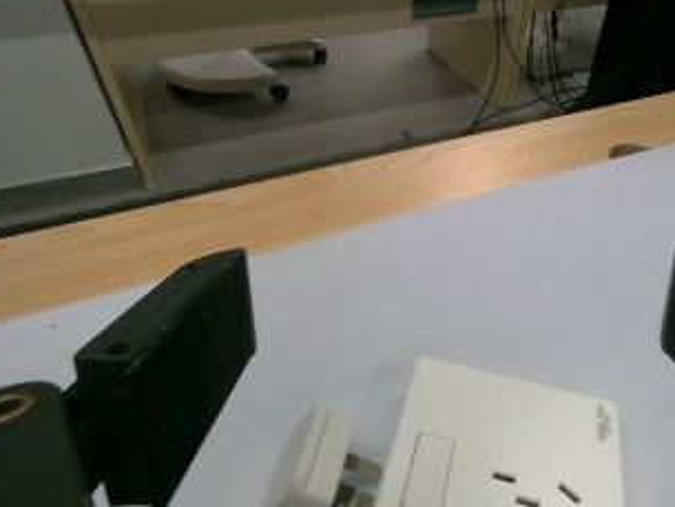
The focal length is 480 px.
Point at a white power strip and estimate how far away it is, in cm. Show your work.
Position in the image: (505, 446)
Opposite edges: (397, 432), (618, 432)
Span in the image = 618 − 397 = 221 px
Actual span ≈ 8.6 cm
Distance from the camera = focal length × actual span / span in the image = 480 × 8.6 / 221 = 18.7 cm
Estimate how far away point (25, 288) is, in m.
0.281
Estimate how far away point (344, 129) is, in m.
1.574
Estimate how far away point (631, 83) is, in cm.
135.9
